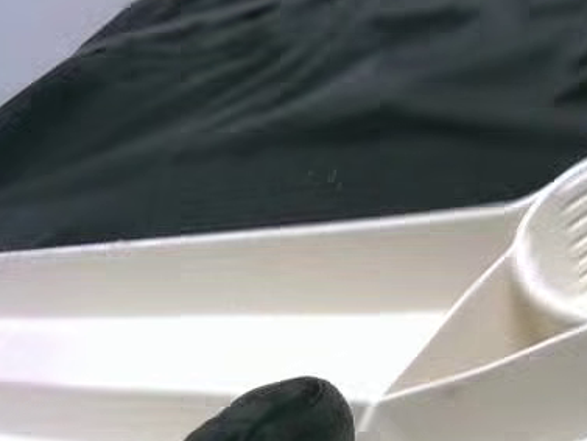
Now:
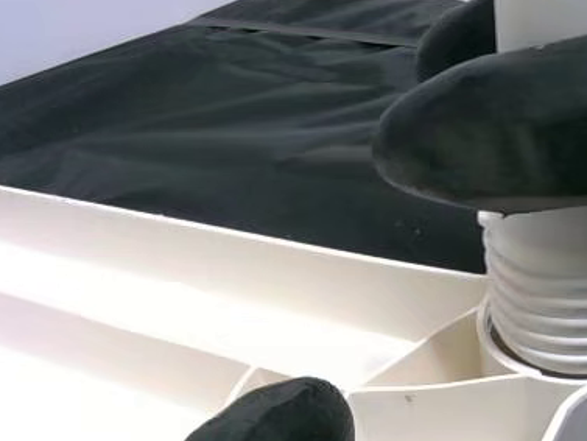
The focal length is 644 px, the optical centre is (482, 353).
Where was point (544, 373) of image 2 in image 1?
moved
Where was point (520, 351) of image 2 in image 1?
moved
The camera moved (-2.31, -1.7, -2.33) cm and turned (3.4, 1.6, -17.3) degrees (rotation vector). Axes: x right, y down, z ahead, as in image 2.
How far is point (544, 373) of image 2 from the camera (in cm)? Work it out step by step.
In image 1: it moved, so can't triangulate
Estimated depth: about 14.7 cm
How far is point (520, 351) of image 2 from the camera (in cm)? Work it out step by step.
In image 1: it moved, so can't triangulate
Estimated depth: about 15.0 cm
